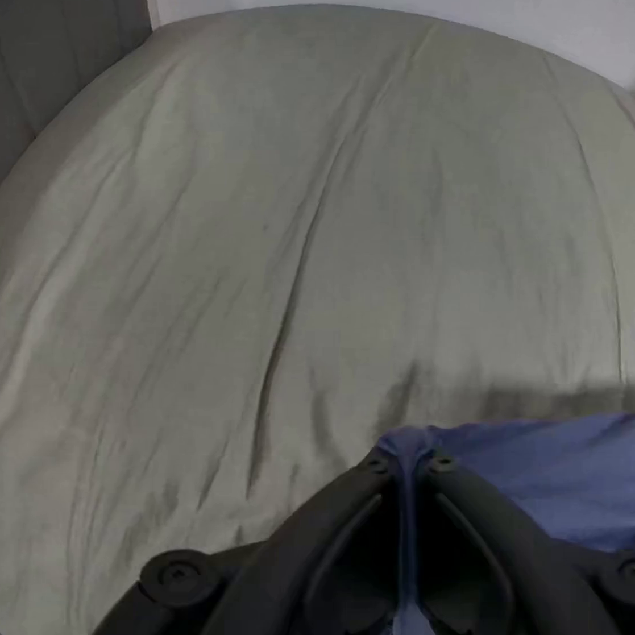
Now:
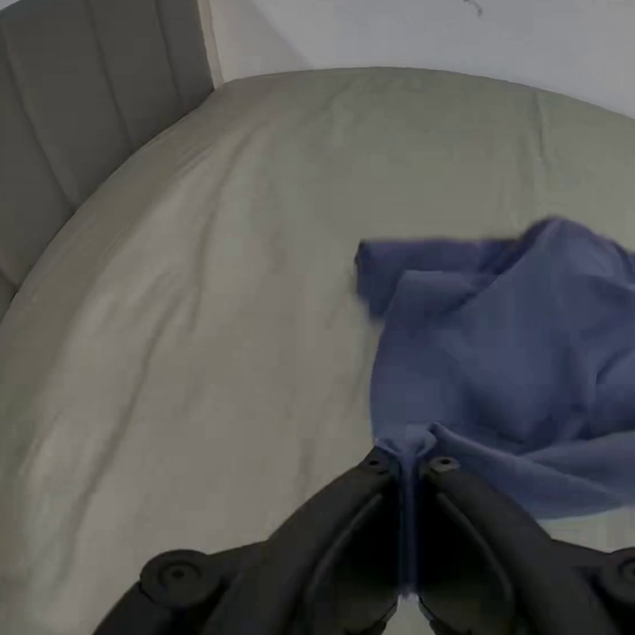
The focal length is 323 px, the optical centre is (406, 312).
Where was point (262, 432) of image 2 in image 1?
[160, 215]
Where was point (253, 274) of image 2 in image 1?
[169, 140]
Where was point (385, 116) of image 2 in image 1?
[284, 42]
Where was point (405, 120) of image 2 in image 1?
[299, 43]
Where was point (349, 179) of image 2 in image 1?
[243, 83]
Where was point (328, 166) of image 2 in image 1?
[231, 76]
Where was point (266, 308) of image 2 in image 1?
[174, 155]
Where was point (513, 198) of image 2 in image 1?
[363, 86]
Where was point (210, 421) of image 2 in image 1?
[130, 217]
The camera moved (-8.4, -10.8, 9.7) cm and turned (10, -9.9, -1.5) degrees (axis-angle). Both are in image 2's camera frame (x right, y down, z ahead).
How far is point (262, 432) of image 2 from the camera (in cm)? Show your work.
Match in image 1: (160, 215)
Lens distortion: too large to triangulate
Depth ≈ 15.2 cm
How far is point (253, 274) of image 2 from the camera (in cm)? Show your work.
Match in image 1: (169, 140)
Lens distortion: too large to triangulate
Depth ≈ 21.3 cm
